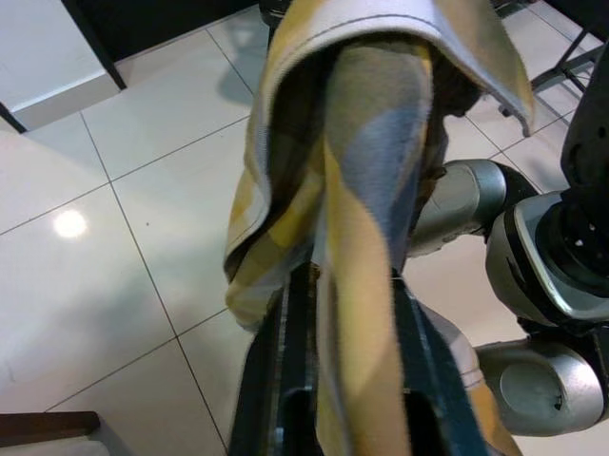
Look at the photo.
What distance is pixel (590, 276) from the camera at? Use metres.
0.265m

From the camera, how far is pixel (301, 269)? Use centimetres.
8.2cm

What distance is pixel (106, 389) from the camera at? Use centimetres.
86.4cm

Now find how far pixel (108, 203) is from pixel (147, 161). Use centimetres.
15.1cm

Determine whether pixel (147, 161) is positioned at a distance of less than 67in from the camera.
yes

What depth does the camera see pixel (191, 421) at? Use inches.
33.6in

